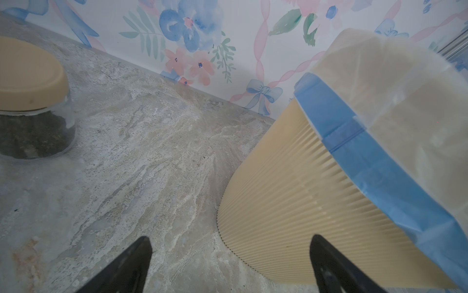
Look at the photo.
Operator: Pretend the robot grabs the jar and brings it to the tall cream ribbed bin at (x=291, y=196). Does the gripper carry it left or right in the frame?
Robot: right
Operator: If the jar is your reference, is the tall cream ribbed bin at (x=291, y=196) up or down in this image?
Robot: down
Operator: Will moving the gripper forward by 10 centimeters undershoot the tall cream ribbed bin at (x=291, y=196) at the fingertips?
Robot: no
